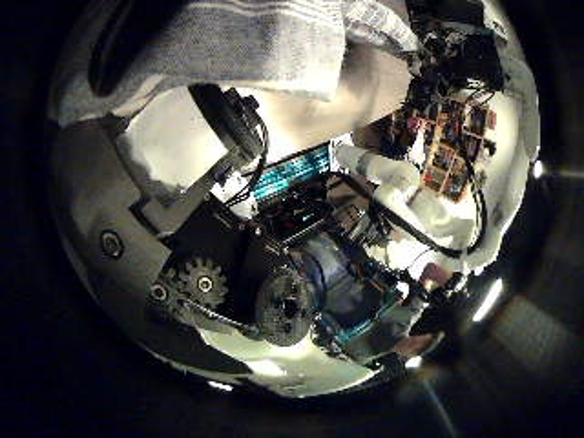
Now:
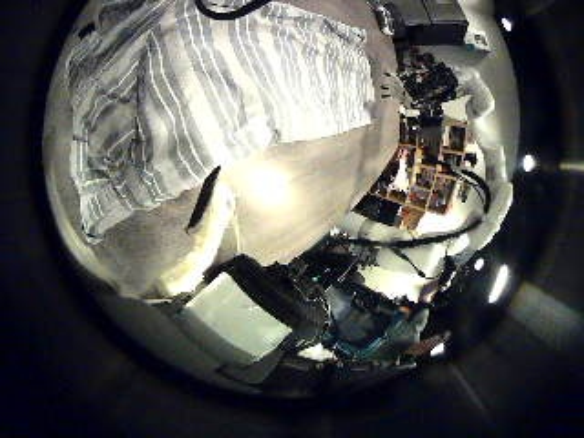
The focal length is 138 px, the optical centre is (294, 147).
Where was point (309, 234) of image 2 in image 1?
[295, 129]
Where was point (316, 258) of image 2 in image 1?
[311, 191]
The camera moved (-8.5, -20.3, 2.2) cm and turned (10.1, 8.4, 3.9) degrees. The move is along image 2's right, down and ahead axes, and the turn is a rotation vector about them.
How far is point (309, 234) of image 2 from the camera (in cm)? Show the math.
Same point in image 1: (295, 129)
Lens distortion: too large to triangulate
Estimated depth ~ 31.3 cm
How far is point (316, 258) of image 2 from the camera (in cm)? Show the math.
Same point in image 1: (311, 191)
Lens distortion: too large to triangulate
Estimated depth ~ 47.4 cm
